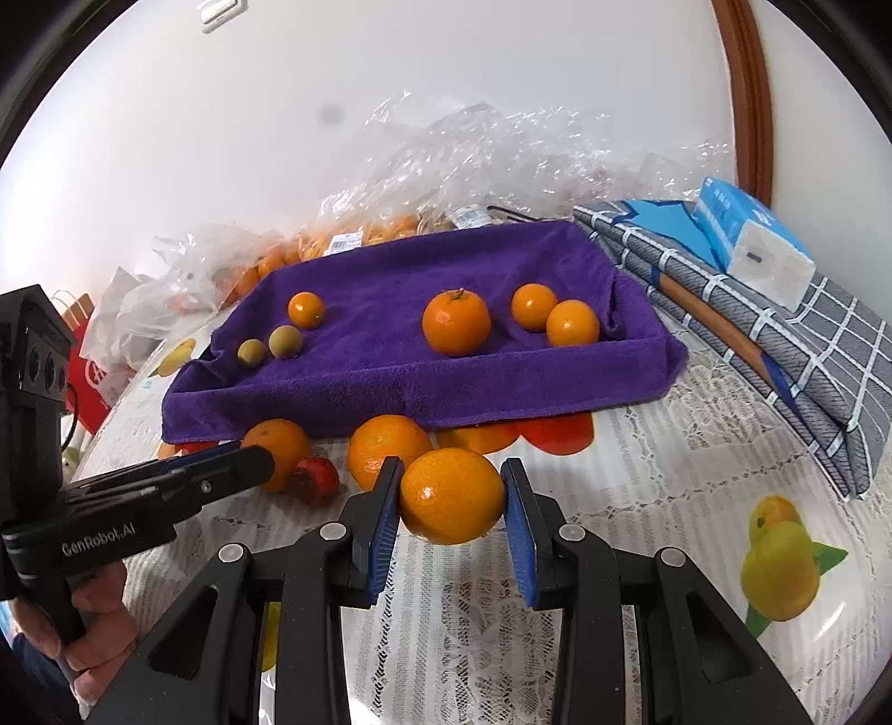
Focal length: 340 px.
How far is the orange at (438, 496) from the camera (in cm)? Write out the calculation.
Physical size ~ 3.2 cm
Opposite edges: (400, 496), (505, 496)
Size in pixels = 505 - 400 = 105 px
Distance = focal length * physical size / size in pixels = 340 * 3.2 / 105 = 10.4 cm
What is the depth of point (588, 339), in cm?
17.9
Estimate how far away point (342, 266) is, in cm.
32.8
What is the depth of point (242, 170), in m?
0.394
